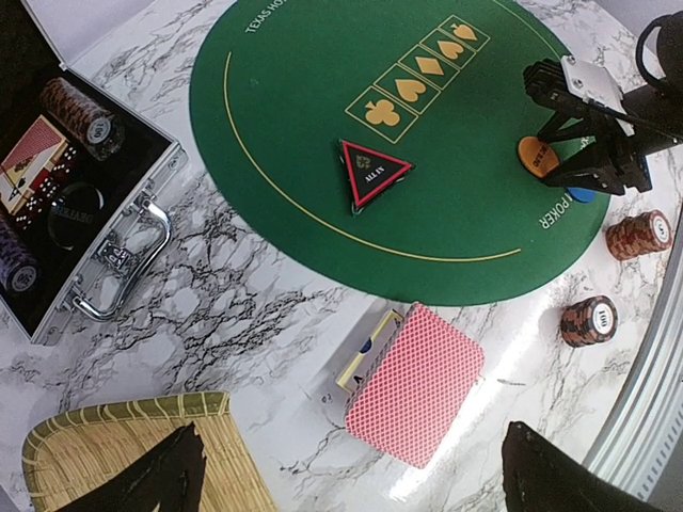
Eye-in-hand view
[request] Is the round mat at (320, 128) out past 64 centimetres from the camera?
Options: Yes | No
[reply] No
[request] Let me know the depth of the table at (245, 309).
Options: 26 centimetres | 46 centimetres | 15 centimetres
[reply] 26 centimetres
[request] Is it the triangle at (371, 171) or the surface at (368, 361) that's farther from the camera?
Options: the triangle at (371, 171) | the surface at (368, 361)
[reply] the triangle at (371, 171)
[request] Estimate how far from the lens the red chips at (638, 235) is.
Options: 27 centimetres | 51 centimetres
[reply] 27 centimetres
[request] Estimate how far the triangle at (371, 171) lies from the red chips at (638, 235) in the physical scene.
Options: 85 centimetres | 26 centimetres | 154 centimetres | 47 centimetres
[reply] 26 centimetres
[request] How far is the surface at (105, 384) from me, looking through this camera?
Options: 43 centimetres | 23 centimetres
[reply] 23 centimetres
[request] Between the round mat at (320, 128) and the table at (245, 309), what's the distance?
Options: 35 centimetres | 8 centimetres | 17 centimetres | 72 centimetres
[reply] 17 centimetres
[request] How much farther from the viewer is the surface at (483, 274) than the cards at (416, 384)?
Options: 6 centimetres | 13 centimetres
[reply] 6 centimetres
